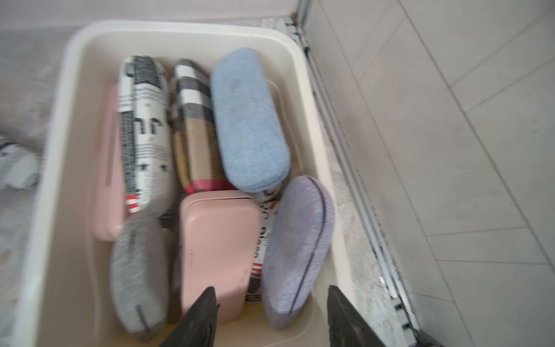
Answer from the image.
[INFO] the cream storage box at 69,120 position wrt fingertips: Left: 17.4 centimetres; up: 5.9 centimetres; forward: 11.0 centimetres
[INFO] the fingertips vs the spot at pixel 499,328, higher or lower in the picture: Higher
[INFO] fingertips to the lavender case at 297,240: 7.1 centimetres
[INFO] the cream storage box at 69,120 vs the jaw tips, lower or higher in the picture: Higher
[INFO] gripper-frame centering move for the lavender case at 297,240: Right: 2.2 centimetres; down: 2.3 centimetres
